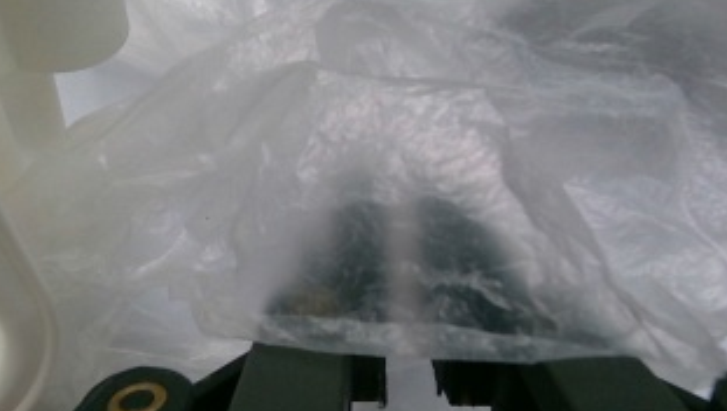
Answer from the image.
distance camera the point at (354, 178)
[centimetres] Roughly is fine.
8 cm.

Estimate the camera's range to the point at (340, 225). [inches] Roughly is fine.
3 in.

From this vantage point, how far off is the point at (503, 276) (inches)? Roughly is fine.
3 in.

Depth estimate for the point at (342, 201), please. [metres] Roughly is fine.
0.08 m.

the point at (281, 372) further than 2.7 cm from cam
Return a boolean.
True

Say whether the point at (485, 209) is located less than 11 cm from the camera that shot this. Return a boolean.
True

